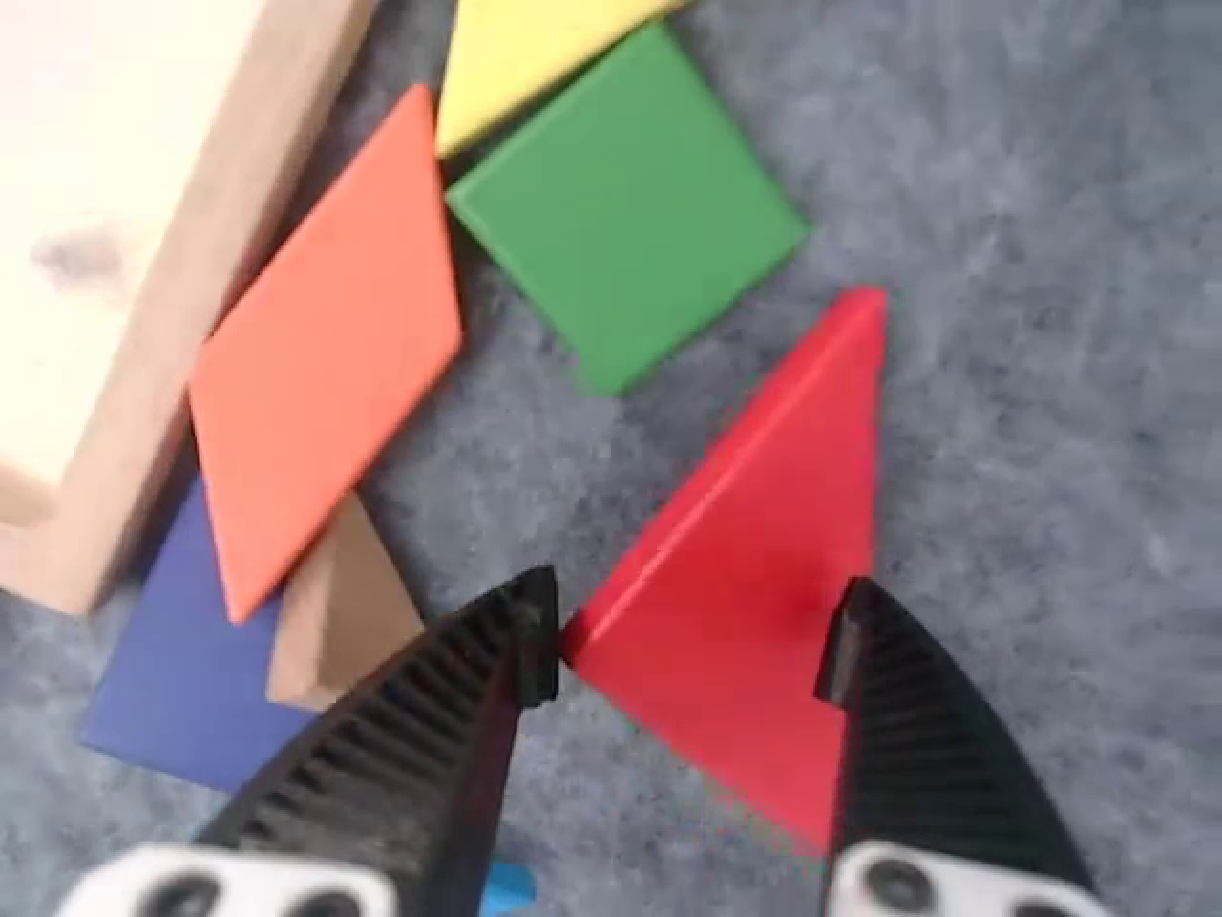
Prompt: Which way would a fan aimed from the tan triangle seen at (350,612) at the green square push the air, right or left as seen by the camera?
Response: right

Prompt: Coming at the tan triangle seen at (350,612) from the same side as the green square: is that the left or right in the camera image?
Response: right

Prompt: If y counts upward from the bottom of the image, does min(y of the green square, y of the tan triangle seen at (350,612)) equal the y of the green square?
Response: no

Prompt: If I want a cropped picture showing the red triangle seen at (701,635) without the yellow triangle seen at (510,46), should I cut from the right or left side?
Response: left

